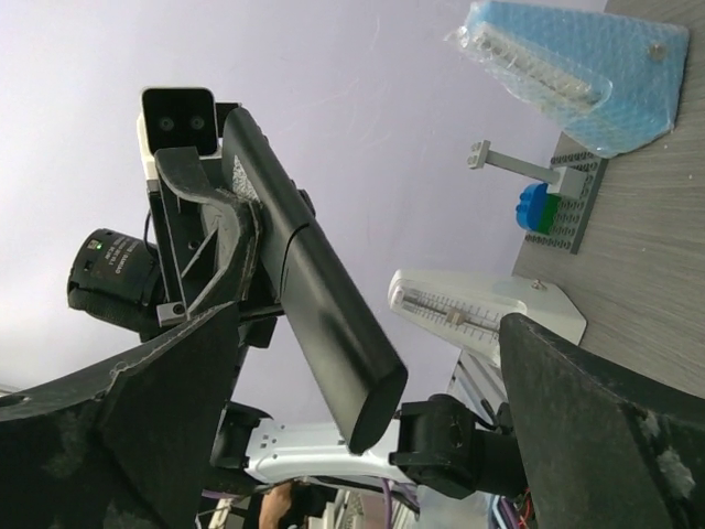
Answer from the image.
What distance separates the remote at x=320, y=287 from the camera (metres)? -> 0.142
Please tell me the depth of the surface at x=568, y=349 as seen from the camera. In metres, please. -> 0.104
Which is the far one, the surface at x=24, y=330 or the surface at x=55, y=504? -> surface at x=24, y=330
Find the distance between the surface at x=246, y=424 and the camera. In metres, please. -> 0.578
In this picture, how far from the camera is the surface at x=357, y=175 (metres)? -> 0.744
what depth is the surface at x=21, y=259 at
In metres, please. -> 0.762
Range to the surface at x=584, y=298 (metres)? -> 0.500
